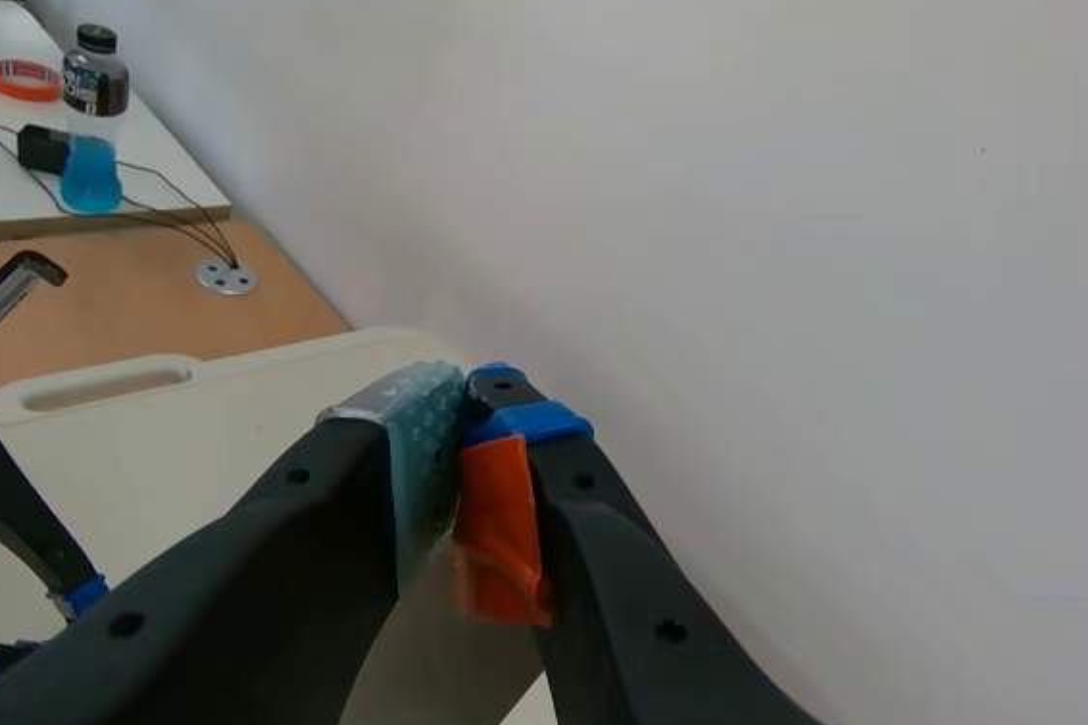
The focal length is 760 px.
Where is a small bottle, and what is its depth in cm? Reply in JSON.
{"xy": [95, 72], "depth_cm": 82.5}
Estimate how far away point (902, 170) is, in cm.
51.2
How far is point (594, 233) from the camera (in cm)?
69.3
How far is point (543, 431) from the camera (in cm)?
10.4
